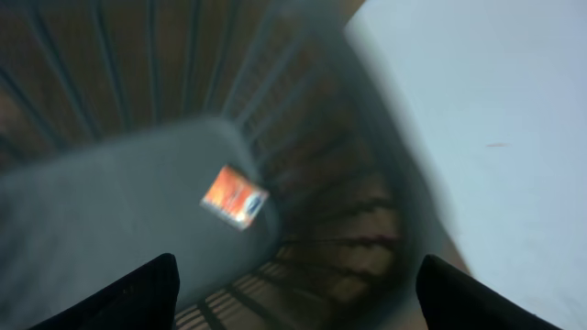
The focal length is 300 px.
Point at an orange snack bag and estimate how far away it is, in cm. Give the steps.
Position in the image: (233, 198)
Opposite edges: (212, 184), (257, 213)
Apparent span = sqrt((257 - 212)^2 + (213 - 184)^2) = 54 px
True span: about 7.2 cm
Distance = focal length * true span / apparent span = 300 * 7.2 / 54 = 40.0 cm
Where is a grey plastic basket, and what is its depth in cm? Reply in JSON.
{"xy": [121, 68], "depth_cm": 27.2}
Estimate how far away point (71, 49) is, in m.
0.232
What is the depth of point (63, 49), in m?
0.229
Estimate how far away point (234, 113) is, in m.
0.420
